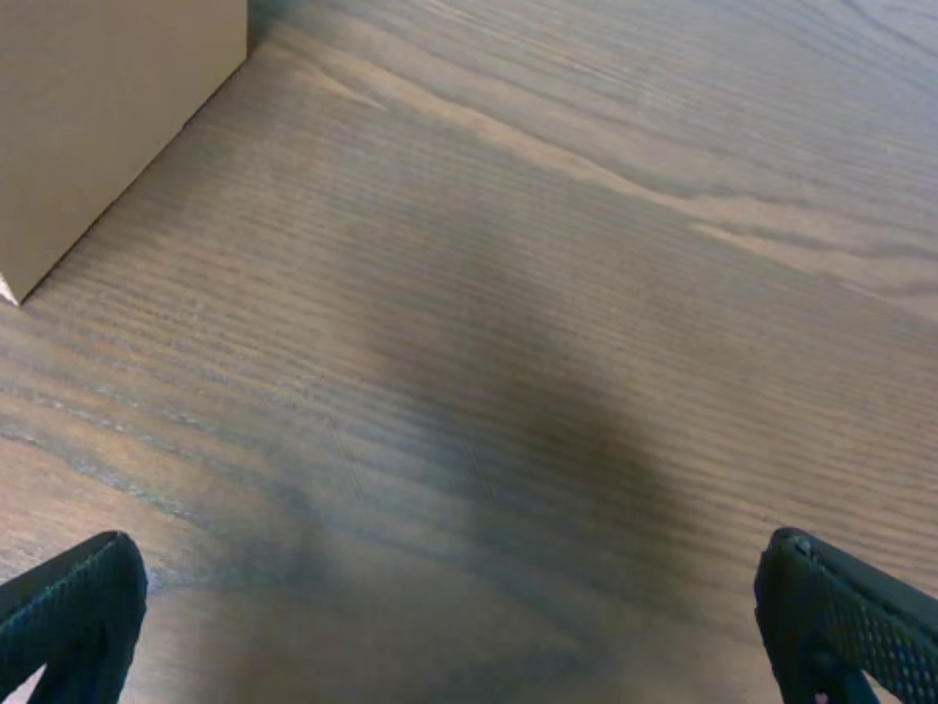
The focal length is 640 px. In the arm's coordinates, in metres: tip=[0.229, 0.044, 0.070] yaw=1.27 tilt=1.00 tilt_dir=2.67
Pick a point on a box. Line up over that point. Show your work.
Box: at (8, 104)
Going straight down, the gripper lands at: (364, 647)
Offset right in the image ≈ -0.103 m
Offset up in the image ≈ 0.108 m
Image right, in the arm's axes = (cos(yaw), sin(yaw)) = (cos(1.27), sin(1.27)) = (0.296, 0.955)
Image up, in the arm's axes = (-sin(yaw), cos(yaw)) = (-0.955, 0.296)
Move = offset right × image right + offset up × image up = -0.103 × (0.296, 0.955) + 0.108 × (-0.955, 0.296) = (-0.134, -0.066) m
Target = tip + move = (0.229, 0.044) + (-0.134, -0.066) = (0.095, -0.022) m
Length of the move = √((-0.134)² + (-0.066)²) = 0.149 m
Lined up to begin with (within 0.02 m)? 0.149 ≥ 0.02, so no
